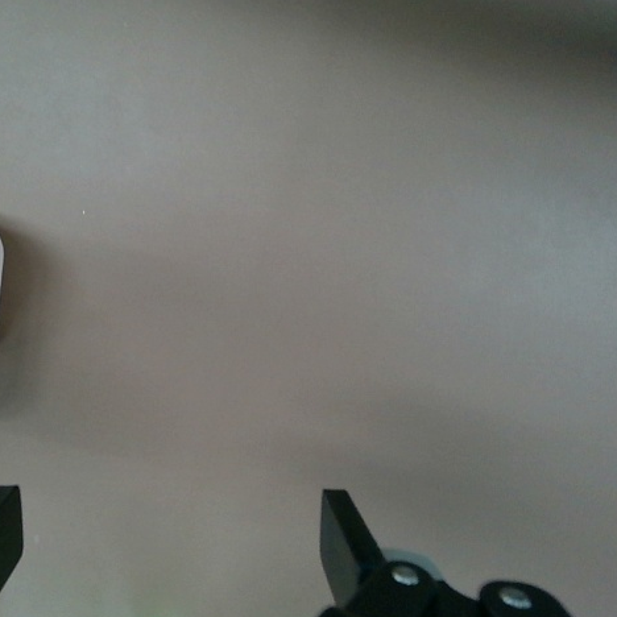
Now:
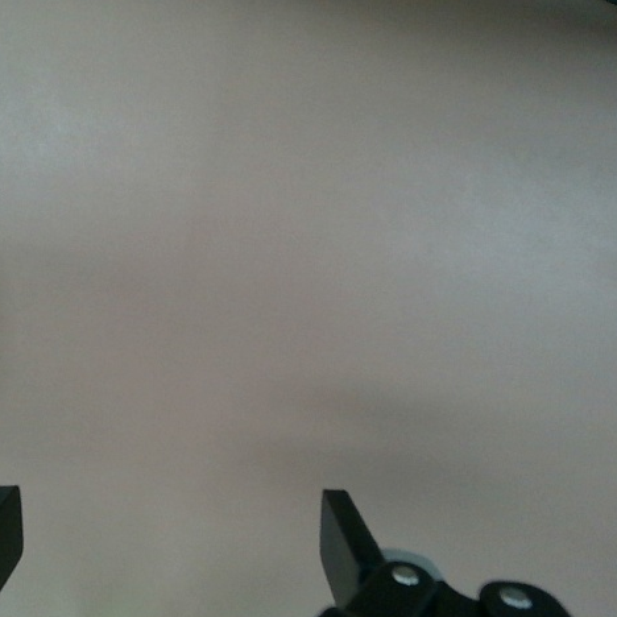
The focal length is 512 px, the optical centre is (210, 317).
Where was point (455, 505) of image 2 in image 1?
[503, 538]
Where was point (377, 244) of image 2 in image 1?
[442, 277]
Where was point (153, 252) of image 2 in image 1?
[224, 272]
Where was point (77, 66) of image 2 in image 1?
[166, 97]
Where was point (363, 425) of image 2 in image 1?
[415, 451]
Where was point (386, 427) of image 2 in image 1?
[438, 455]
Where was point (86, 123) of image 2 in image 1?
[171, 149]
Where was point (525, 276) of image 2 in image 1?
[594, 318]
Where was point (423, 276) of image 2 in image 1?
[487, 311]
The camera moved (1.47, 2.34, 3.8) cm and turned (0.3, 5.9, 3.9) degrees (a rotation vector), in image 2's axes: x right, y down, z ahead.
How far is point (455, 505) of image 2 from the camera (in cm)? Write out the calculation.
In image 1: (503, 538)
Lens distortion: small
Without the rotation = (503, 538) rotated by (-0.3, -5.9, -3.9) degrees = (451, 512)
Shift in y = 512 - 505 = 7 px, too small to triangulate
Estimated depth ~ 62.9 cm
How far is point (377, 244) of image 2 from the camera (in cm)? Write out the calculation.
In image 1: (442, 277)
Lens distortion: small
Without the rotation = (442, 277) rotated by (-0.3, -5.9, -3.9) degrees = (378, 268)
Shift in y = 268 - 244 = 24 px
Pixels from centre = 268 - 317 = -49 px
Depth = (focal length * move down - pixels from centre * move ahead) / shift = (512 * 2.34 - (-49) * 3.8) / 24 = (1198.08 - (-186.2)) / 24 = 1384.28 / 24 = 57.7 cm
